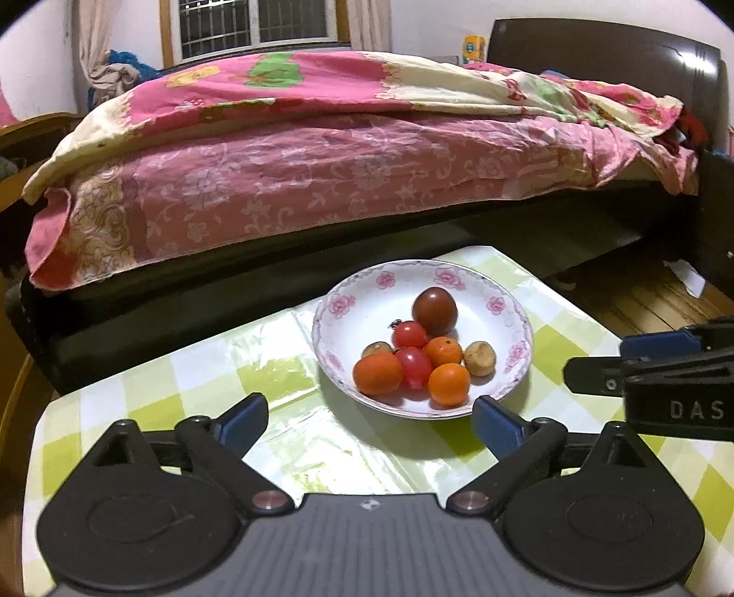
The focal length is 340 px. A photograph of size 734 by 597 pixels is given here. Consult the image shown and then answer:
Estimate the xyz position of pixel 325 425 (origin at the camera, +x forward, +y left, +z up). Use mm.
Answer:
(248, 33, -80)

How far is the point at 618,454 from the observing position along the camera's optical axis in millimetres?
73

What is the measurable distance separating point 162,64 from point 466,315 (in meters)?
2.817

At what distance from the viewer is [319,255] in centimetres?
33.9

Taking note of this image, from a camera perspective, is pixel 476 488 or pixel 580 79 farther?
pixel 580 79

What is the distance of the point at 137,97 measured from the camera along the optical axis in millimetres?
290

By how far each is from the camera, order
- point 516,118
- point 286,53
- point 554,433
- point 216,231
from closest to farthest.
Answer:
point 554,433 < point 216,231 < point 286,53 < point 516,118

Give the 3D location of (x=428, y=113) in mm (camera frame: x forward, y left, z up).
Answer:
(355, -71, 248)

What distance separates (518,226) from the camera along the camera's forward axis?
444 mm

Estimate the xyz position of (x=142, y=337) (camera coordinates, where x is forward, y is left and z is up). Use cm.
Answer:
(28.8, 22.7, -1.9)

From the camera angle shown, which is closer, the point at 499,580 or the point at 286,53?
the point at 499,580

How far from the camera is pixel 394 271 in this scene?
344 millimetres

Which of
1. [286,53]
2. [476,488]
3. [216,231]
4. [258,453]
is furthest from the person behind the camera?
[286,53]

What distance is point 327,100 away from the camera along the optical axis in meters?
0.299

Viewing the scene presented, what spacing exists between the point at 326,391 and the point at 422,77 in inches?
16.03

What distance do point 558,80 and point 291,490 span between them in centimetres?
165.0

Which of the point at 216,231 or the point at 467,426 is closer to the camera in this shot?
the point at 467,426

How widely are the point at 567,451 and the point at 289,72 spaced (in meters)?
0.458

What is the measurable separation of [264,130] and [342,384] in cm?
25.4

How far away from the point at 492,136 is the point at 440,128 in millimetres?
78

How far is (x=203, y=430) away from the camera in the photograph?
8.6 cm

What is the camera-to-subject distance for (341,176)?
31.6cm

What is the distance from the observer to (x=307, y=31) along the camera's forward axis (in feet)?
6.743
